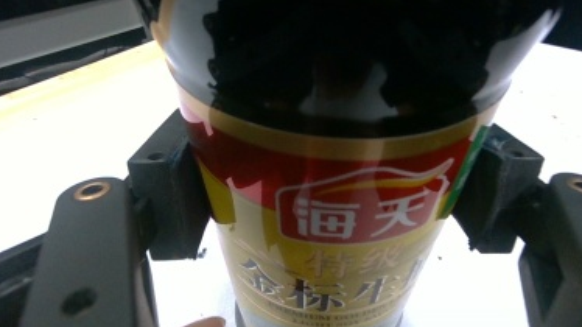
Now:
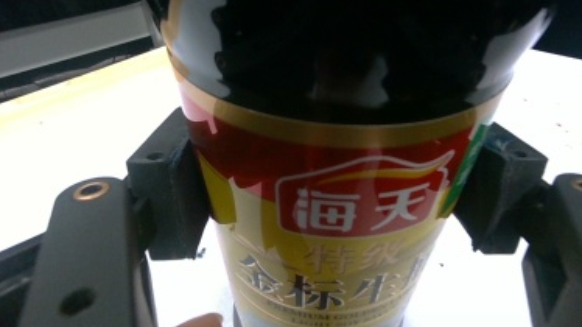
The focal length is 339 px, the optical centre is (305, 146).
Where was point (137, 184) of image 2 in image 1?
on the gripper
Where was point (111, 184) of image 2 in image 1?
on the gripper
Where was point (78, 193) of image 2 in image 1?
on the gripper
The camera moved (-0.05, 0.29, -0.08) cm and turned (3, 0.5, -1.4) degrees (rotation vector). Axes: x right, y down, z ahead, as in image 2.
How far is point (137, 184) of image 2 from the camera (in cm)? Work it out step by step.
Match in image 1: it moves with the camera, so can't triangulate
Depth by eye ≈ 7.6 cm
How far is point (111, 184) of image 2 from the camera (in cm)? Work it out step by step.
Match in image 1: it moves with the camera, so can't triangulate
Depth by eye ≈ 7.5 cm
